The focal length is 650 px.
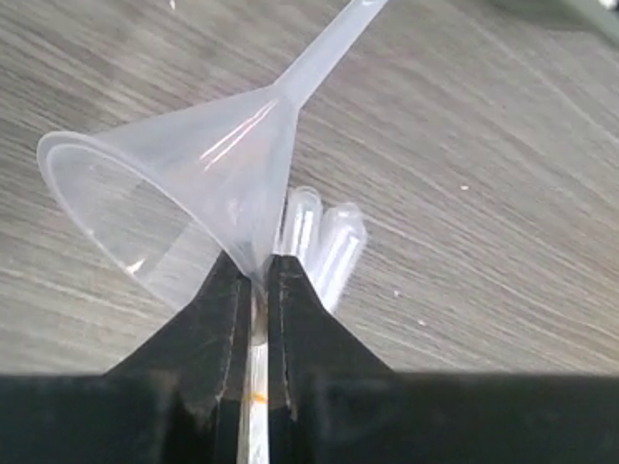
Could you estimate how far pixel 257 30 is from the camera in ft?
0.774

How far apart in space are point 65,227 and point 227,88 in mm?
75

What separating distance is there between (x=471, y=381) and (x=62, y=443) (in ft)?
0.068

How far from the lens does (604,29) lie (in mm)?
237

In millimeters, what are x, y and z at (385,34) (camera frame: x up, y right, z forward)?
(81, 31, 264)

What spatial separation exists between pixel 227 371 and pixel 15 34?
16.2 centimetres

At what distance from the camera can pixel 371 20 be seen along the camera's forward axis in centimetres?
25.8

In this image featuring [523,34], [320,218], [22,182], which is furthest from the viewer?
[523,34]

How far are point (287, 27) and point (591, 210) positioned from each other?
200 millimetres

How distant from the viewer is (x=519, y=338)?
336mm

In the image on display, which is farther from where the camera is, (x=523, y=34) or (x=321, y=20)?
(x=523, y=34)

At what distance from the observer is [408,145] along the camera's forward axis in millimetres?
280

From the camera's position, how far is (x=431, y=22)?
0.275 m

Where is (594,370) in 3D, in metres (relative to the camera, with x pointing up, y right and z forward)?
(-0.075, 0.157, 0.372)

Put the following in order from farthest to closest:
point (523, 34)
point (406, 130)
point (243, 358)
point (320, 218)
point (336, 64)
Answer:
point (523, 34)
point (406, 130)
point (336, 64)
point (320, 218)
point (243, 358)

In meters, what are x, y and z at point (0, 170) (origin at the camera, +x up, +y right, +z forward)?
(0.020, -0.098, 0.201)

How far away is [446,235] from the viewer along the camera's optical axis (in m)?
0.300

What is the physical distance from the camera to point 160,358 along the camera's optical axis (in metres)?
0.084

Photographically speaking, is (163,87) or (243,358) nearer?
(243,358)

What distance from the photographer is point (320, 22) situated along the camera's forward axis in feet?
0.814

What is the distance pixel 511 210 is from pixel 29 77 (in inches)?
8.82

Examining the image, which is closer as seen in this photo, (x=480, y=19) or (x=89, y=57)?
(x=89, y=57)

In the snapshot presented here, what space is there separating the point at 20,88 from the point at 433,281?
19.1 centimetres
